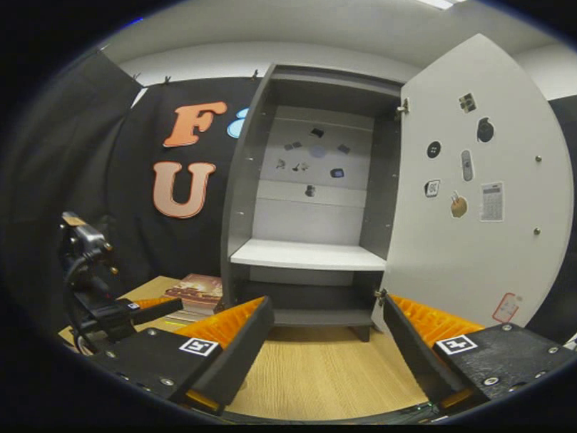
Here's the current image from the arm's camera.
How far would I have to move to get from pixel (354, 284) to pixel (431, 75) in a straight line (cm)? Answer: That's roughly 68.2 cm.
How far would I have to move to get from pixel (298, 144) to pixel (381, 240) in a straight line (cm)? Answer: That's roughly 39.5 cm.
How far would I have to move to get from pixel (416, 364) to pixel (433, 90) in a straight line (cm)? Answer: That's roughly 46.6 cm.
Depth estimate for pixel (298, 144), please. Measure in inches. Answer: It's roughly 25.7 in from the lens.
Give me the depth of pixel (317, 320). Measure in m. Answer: Roughly 0.492 m.
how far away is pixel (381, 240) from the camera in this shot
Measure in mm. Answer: 512 mm or so.
